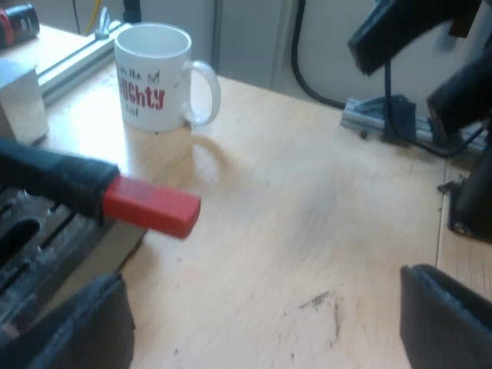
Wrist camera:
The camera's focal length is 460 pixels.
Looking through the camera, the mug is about 48.7 cm away.
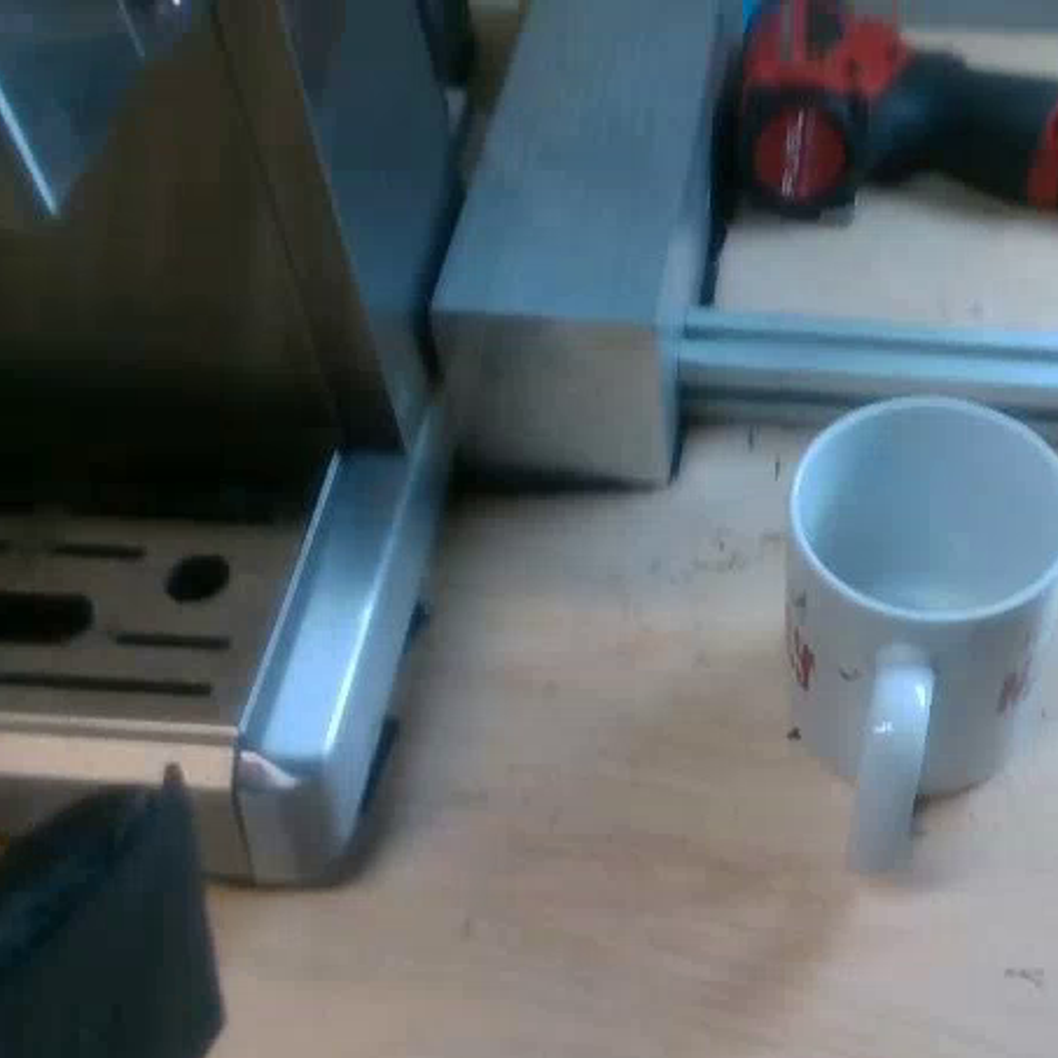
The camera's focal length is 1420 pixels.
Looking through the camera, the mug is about 47.4 cm away.
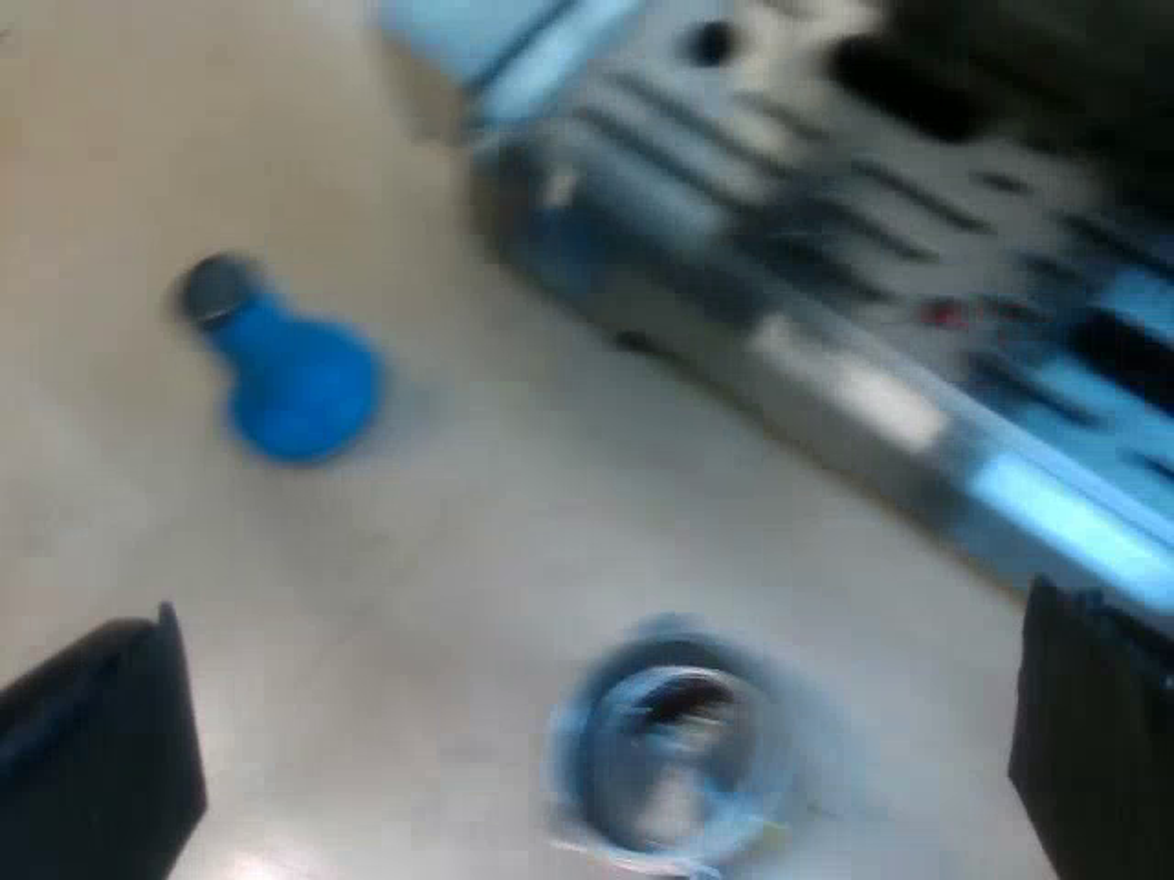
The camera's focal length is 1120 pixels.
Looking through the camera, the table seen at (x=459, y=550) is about 34.8 cm away.
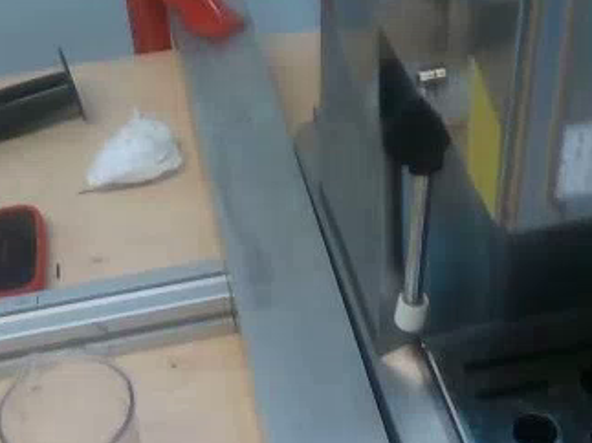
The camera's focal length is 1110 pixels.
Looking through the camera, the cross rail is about 57.6 cm away.
